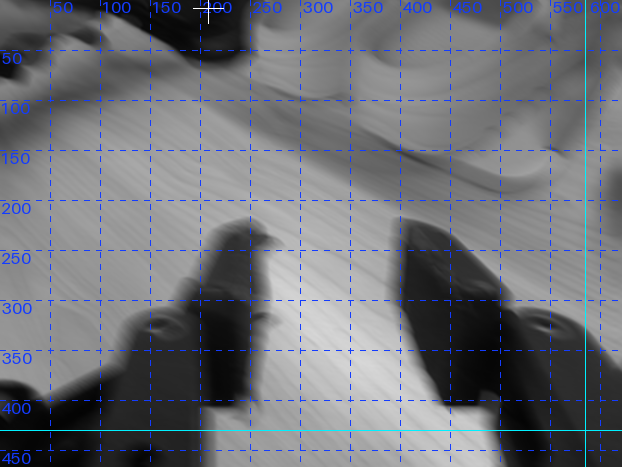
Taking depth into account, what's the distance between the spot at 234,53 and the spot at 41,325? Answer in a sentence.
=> They're about 25.3 cm apart.
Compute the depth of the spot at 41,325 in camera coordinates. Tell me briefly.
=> 23.0 cm.
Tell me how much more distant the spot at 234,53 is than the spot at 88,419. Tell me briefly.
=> About 28.8 cm further away.
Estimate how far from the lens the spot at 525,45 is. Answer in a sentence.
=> It's 21.7 cm away.
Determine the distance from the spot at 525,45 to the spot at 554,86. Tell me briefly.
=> Best guess: 5.8 cm.
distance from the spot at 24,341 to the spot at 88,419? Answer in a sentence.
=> They're about 20.7 cm apart.
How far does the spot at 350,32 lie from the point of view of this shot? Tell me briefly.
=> 25.9 cm.
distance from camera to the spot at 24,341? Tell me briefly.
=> Somewhere near 22.6 cm.
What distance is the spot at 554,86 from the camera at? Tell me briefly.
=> Depth: 26.0 cm.
